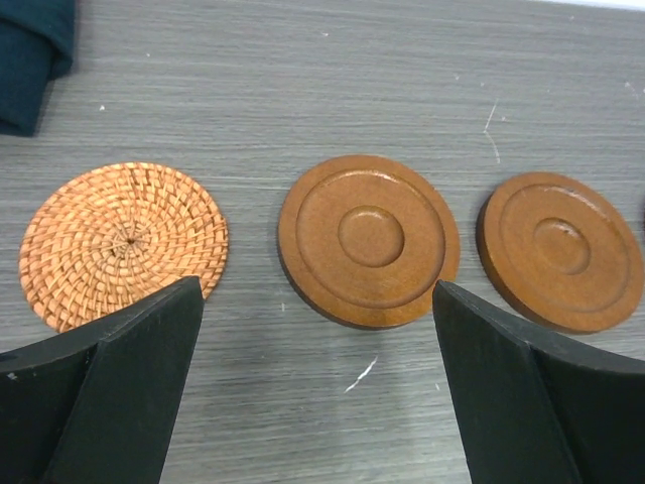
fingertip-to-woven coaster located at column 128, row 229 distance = 12.8 centimetres.
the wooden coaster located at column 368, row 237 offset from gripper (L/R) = 2.9 centimetres right.
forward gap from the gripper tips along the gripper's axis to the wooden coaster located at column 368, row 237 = 7.0 centimetres.
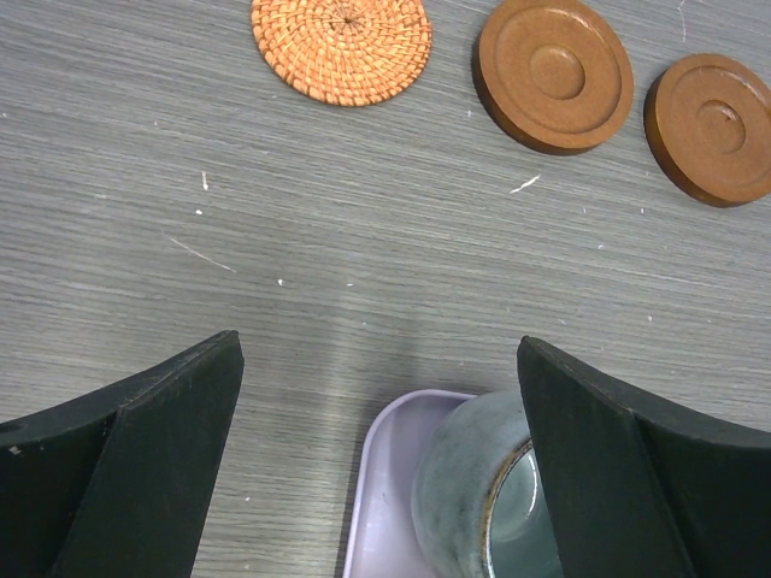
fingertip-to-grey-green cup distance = 7.0 centimetres.
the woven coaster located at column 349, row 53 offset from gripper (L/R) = 2.0 centimetres left.
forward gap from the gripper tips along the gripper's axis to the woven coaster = 19.9 centimetres.
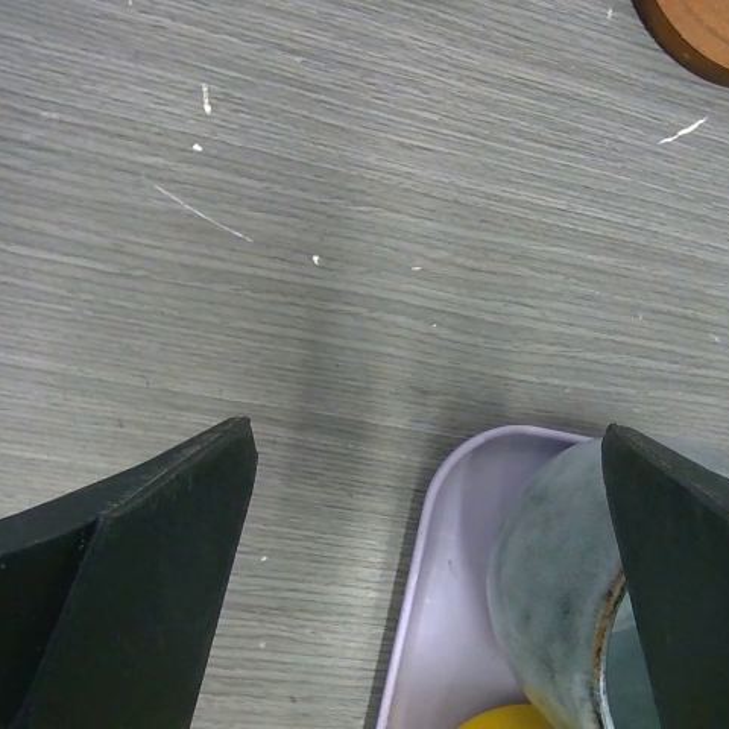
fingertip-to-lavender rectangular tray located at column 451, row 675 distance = 11.9 centimetres.
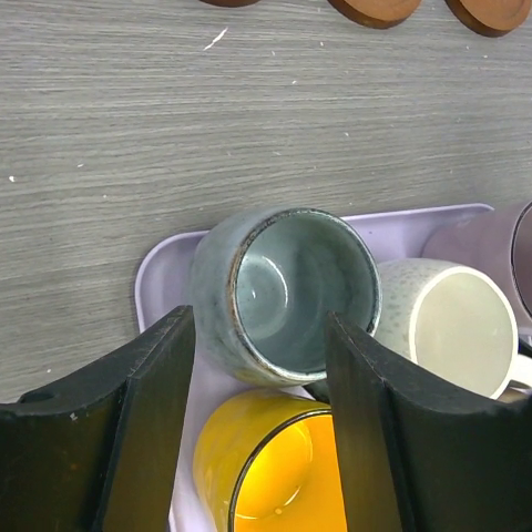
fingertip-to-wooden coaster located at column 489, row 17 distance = 39.0 centimetres.
